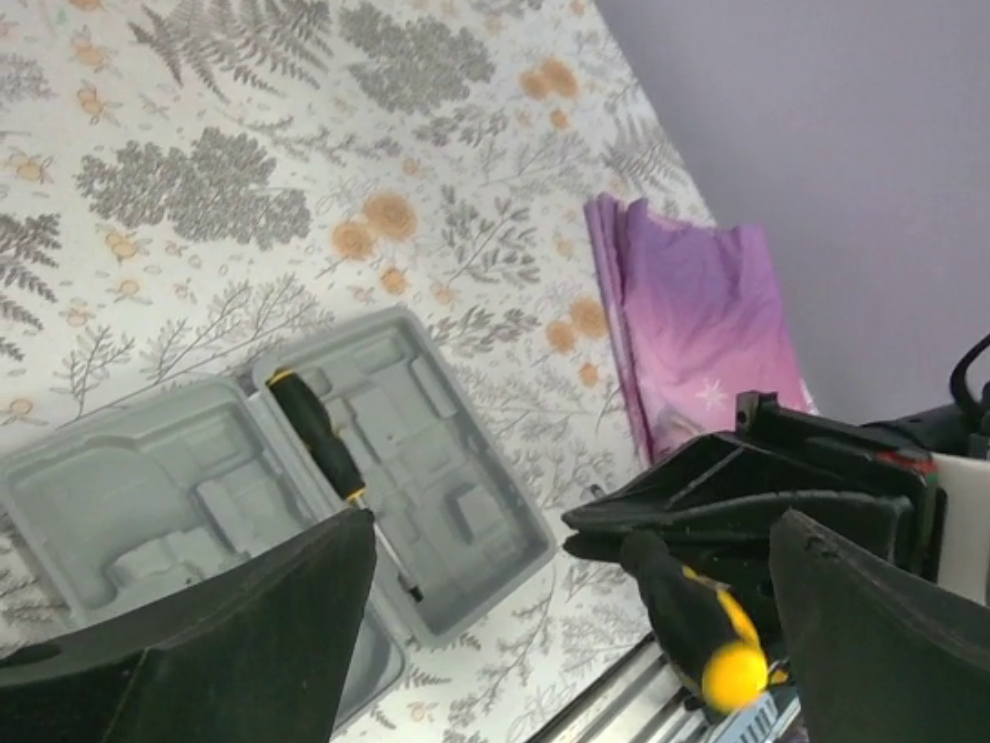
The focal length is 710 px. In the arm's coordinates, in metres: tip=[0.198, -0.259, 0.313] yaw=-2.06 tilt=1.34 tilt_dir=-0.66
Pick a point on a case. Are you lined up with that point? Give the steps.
Case: pixel (151, 496)
Where the gripper would land, going straight down: (249, 652)
Error right in the image ≈ -0.061 m
Error up in the image ≈ 0.075 m
Image right, in the arm's axes = (cos(yaw), sin(yaw)) = (cos(-2.06), sin(-2.06)) = (-0.470, -0.883)
Image up, in the arm's axes = (-sin(yaw), cos(yaw)) = (0.883, -0.470)
Move = error right × image right + error up × image up = -0.061 × (-0.470, -0.883) + 0.075 × (0.883, -0.470) = (0.095, 0.019) m
Target = tip + move = (0.198, -0.259) + (0.095, 0.019) = (0.293, -0.240) m
Distance to move = √(0.095² + 0.019²) = 0.097 m
Lined up (within 0.02 m)? 0.097 ≥ 0.02, so no
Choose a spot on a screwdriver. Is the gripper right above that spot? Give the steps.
Screwdriver: pixel (288, 388)
Where the gripper would land, going straight down: (249, 652)
Error right in the image ≈ -0.009 m, ignoring height (the point only appears right of the landing spot because of the viewpoint)
Error up in the image ≈ 0.144 m
Image right, in the arm's axes = (cos(yaw), sin(yaw)) = (cos(-2.06), sin(-2.06)) = (-0.470, -0.883)
Image up, in the arm's axes = (-sin(yaw), cos(yaw)) = (0.883, -0.470)
Move = error right × image right + error up × image up = -0.009 × (-0.470, -0.883) + 0.144 × (0.883, -0.470) = (0.131, -0.060) m
Target = tip + move = (0.198, -0.259) + (0.131, -0.060) = (0.329, -0.319) m
Distance to move = √(0.131² + (-0.060)²) = 0.144 m
Lined up (within 0.02 m)? 0.144 ≥ 0.02, so no
